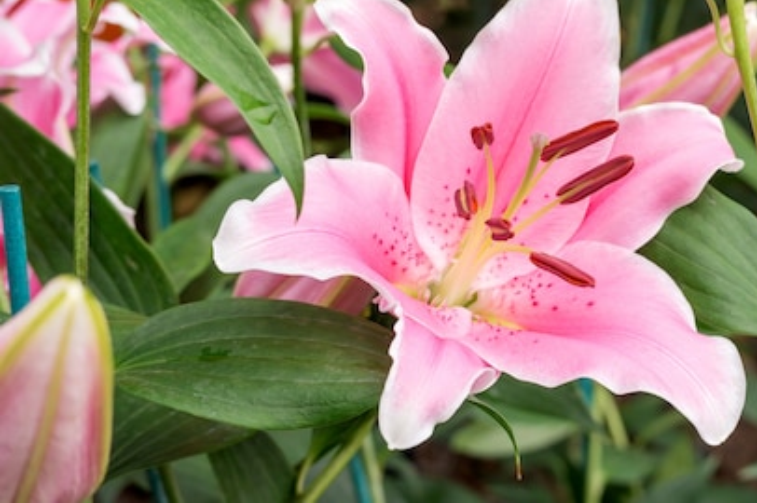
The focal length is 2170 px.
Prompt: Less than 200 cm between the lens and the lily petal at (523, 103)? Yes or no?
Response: yes

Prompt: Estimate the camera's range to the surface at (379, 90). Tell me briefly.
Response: The surface at (379, 90) is at a depth of 73.8 cm.

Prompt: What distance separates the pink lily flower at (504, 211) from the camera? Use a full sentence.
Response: Relative to the camera, the pink lily flower at (504, 211) sits at a depth of 77.9 cm.

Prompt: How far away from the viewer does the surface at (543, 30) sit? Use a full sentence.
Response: The camera is separated from the surface at (543, 30) by 75.0 cm.

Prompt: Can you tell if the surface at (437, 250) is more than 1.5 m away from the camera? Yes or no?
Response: no

